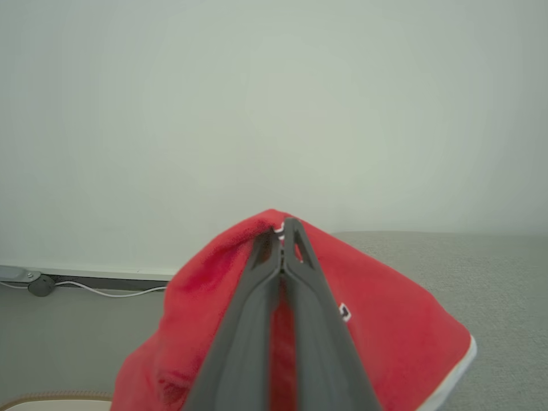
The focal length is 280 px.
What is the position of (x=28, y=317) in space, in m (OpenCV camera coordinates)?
(-0.569, 0.260, 0.631)

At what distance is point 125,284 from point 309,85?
0.64 metres

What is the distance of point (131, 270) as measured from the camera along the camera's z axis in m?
0.70

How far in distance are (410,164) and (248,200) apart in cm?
33.9

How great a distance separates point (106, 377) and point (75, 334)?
0.475 feet

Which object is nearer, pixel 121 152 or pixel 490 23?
pixel 490 23

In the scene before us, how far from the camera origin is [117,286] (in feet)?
2.33

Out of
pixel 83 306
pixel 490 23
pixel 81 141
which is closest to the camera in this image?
pixel 490 23

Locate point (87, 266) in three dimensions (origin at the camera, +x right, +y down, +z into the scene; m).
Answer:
(-0.470, 0.155, 0.700)

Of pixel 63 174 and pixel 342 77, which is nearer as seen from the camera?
pixel 342 77

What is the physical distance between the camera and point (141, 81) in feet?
1.65

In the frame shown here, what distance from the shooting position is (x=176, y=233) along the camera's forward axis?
656 millimetres

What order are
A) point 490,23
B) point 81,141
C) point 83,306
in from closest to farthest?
point 490,23 → point 81,141 → point 83,306

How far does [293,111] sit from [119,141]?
0.35 meters

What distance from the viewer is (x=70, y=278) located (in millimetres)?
710

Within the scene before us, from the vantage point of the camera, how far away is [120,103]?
520mm

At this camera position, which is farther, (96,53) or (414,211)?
(414,211)

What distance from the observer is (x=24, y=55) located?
1.566ft

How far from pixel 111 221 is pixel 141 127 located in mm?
242

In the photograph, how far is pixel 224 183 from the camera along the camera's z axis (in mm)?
596

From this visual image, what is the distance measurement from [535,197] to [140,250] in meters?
0.90

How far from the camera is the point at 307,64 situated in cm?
48.2

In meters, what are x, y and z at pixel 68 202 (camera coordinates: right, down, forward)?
(-0.459, -0.006, 0.618)
